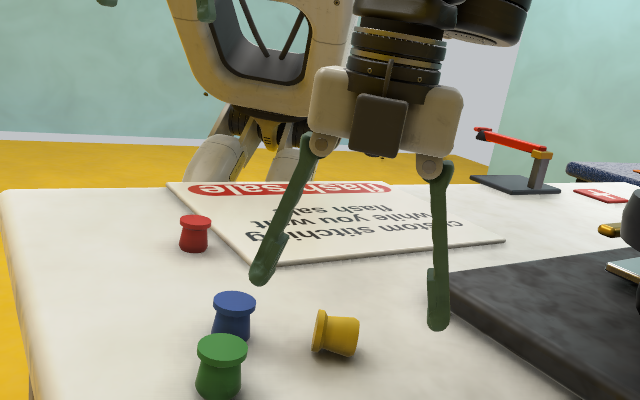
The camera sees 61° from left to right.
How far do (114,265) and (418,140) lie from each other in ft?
1.11

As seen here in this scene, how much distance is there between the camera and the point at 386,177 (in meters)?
4.51

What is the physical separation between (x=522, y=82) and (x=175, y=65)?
8.982ft

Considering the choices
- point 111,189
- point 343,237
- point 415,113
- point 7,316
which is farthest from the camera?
point 7,316

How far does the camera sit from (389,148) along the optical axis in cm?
34.0

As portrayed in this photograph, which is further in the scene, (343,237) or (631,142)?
(631,142)

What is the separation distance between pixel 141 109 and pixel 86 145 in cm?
64.9

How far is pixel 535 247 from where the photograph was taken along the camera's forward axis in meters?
0.81

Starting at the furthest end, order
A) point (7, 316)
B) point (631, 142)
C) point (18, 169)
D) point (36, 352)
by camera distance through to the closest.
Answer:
point (631, 142) > point (18, 169) > point (7, 316) > point (36, 352)

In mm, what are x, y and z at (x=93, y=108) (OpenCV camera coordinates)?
(-1770, -715, 4238)

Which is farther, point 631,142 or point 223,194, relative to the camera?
point 631,142

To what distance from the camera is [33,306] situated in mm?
445

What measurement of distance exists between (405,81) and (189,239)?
33.4cm

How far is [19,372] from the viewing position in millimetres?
1474

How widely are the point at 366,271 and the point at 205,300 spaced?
20.2 cm

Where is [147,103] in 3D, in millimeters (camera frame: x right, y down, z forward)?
(-1416, -792, 4450)

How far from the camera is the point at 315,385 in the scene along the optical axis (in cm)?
40.0

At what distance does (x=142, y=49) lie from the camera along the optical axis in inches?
169.07

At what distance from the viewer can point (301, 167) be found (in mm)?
391

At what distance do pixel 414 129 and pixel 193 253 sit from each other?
0.33 meters

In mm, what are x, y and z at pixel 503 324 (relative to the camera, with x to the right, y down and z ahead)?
(167, 113, 492)

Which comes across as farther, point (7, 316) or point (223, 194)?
point (7, 316)

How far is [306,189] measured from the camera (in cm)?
89.0
